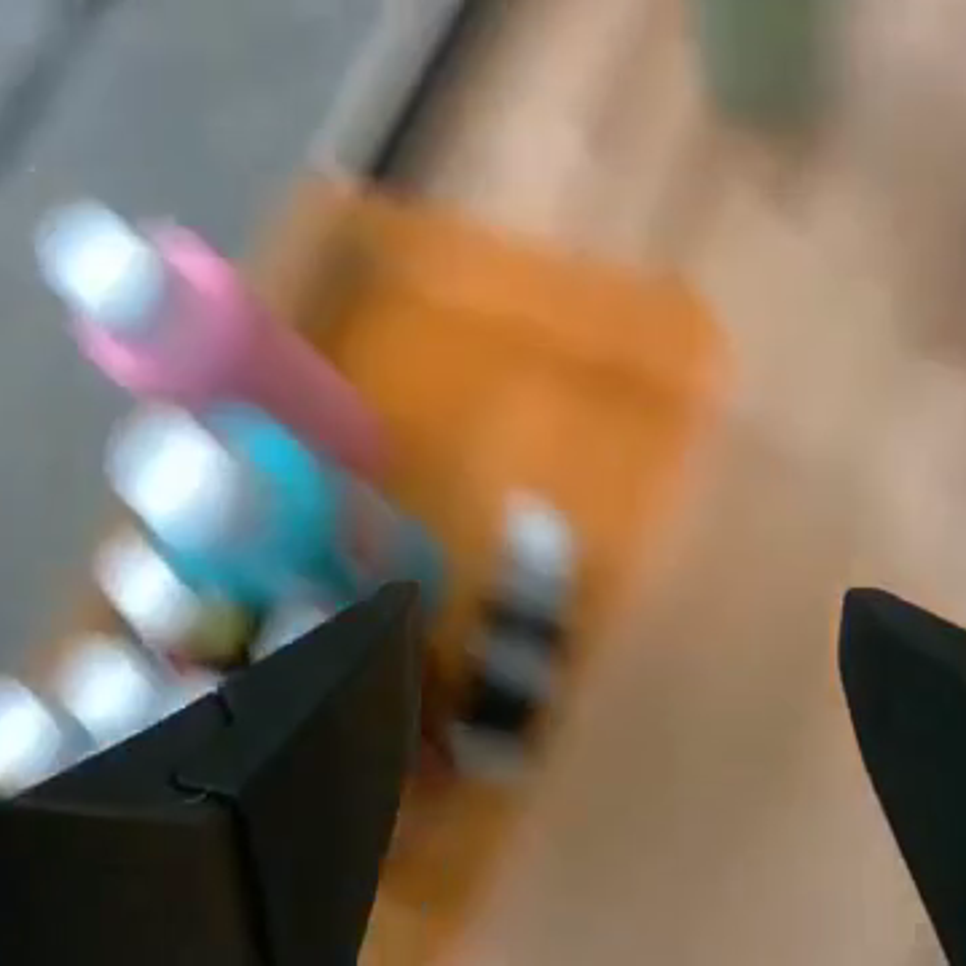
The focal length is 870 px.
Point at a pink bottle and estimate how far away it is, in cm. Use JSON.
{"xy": [178, 334], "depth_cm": 24.4}
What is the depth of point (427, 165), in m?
0.416
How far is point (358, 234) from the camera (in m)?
0.368
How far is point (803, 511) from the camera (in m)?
0.345
